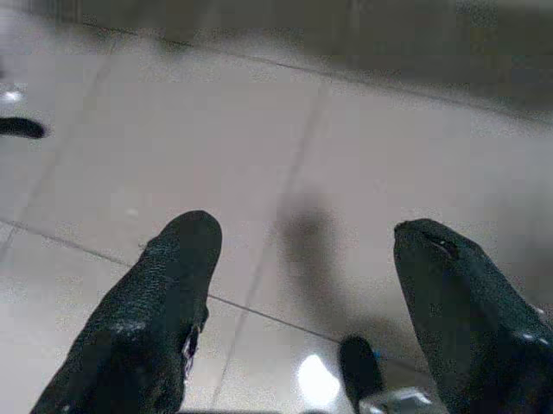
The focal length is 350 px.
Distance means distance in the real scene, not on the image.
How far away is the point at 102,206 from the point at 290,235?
0.451 m

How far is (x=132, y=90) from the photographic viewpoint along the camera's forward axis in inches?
35.16

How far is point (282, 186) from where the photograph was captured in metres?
0.777

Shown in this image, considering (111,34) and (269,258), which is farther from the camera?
(111,34)

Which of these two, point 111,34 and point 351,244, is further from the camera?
point 111,34

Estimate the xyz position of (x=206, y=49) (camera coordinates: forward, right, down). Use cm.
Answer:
(89.9, -18.8, -40.2)

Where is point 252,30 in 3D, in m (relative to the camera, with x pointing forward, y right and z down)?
(0.904, -0.069, -0.453)

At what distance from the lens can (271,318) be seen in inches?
27.40

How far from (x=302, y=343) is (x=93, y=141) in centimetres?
69.1

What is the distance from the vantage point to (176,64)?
2.945ft

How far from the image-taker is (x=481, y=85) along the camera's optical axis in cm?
87.7

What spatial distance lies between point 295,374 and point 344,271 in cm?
21.8

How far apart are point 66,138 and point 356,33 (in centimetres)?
77.7

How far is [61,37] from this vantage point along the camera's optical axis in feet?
3.190

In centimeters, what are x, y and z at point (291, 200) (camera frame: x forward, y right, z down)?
(76.5, 2.6, -1.2)

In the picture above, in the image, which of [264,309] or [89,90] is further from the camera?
[89,90]

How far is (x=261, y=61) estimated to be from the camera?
2.885 feet

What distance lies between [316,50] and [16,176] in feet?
2.689

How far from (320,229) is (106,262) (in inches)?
18.96

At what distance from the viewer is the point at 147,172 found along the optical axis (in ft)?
2.738

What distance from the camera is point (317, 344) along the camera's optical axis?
0.674m
